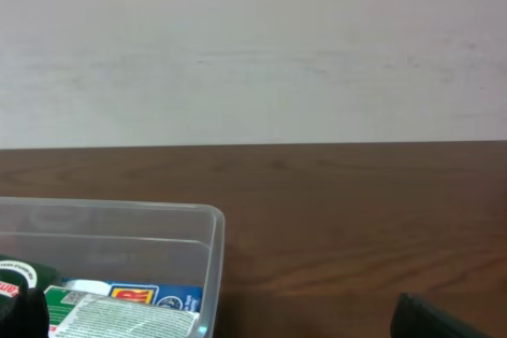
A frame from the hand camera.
the container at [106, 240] lateral side vs the fingertips	left
the container along-axis offset from fingertips (mm)	188
